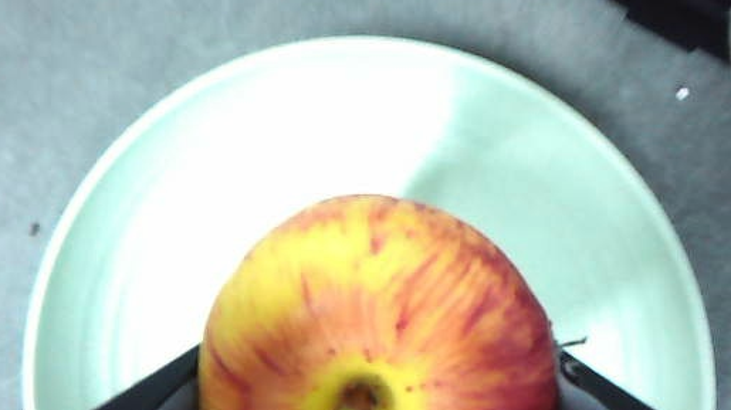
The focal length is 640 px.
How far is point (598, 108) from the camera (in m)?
0.20
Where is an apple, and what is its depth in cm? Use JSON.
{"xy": [376, 366], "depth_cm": 9.9}
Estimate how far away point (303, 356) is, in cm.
9.8
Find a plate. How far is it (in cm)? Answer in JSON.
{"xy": [291, 125], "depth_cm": 20.3}
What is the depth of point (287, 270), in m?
0.10
